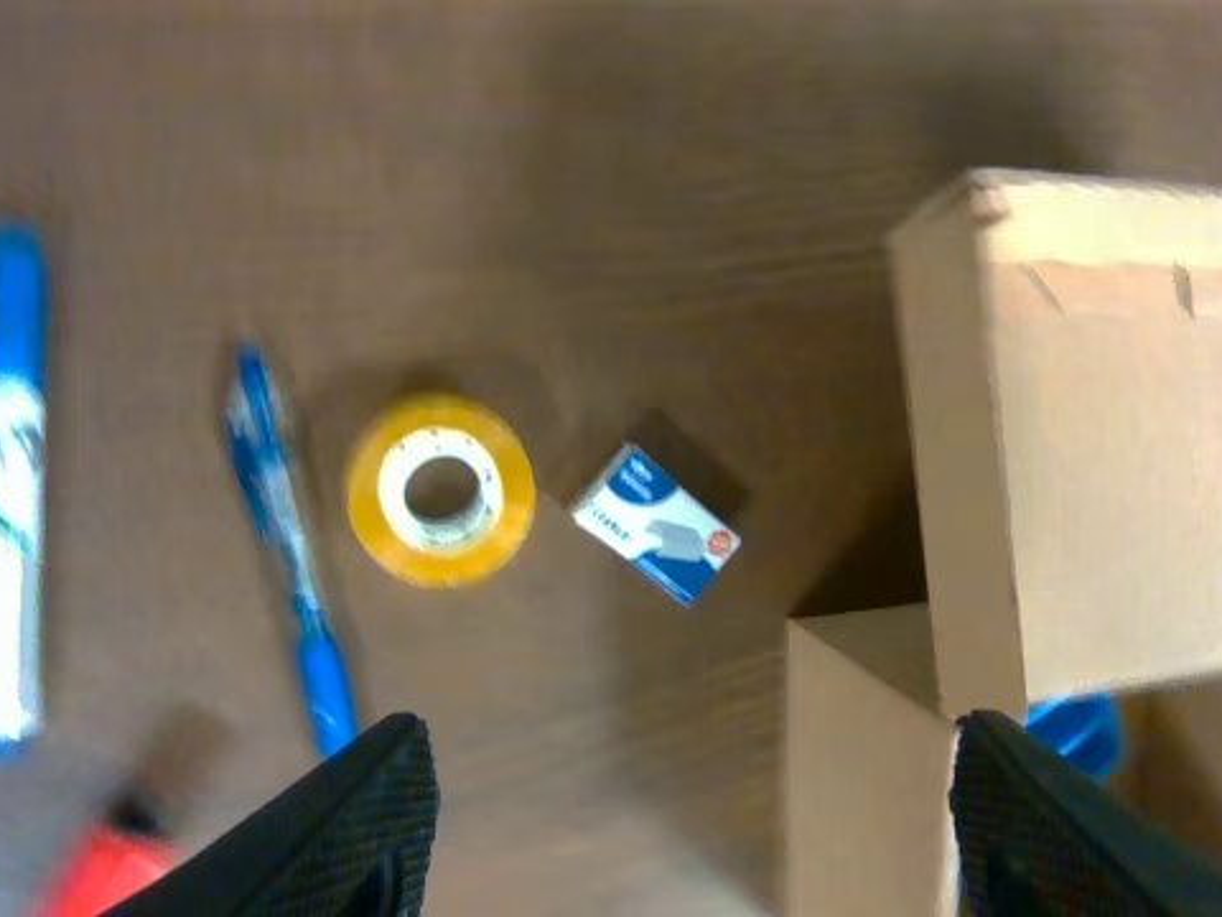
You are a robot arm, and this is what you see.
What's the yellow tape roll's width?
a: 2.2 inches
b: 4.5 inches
a
